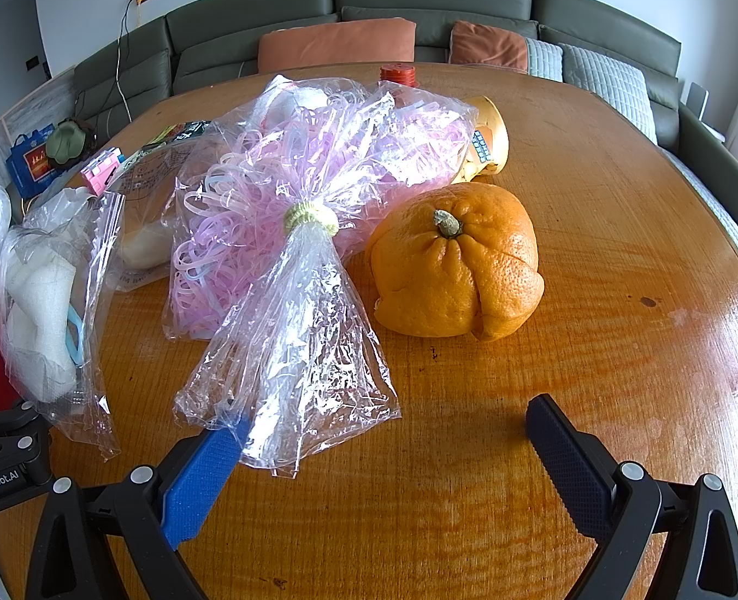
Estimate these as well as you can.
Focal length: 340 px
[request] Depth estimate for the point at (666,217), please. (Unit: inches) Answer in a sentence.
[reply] The estimated depth of the point at (666,217) from the camera is 6.9 inches.
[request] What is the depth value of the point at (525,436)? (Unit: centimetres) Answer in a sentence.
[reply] The estimated depth of the point at (525,436) from the camera is 10.1 centimetres.
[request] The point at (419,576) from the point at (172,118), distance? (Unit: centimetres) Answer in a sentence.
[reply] In the real scene, the point at (419,576) and the point at (172,118) are separated by 50.4 centimetres, point to point.
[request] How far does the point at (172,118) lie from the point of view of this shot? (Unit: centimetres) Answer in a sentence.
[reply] In camera coordinates, the point at (172,118) has a depth of 34.2 centimetres.
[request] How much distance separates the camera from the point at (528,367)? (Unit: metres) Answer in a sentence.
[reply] Seen from the camera, the point at (528,367) lies at a depth of 0.117 metres.
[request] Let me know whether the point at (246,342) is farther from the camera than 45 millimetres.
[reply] yes
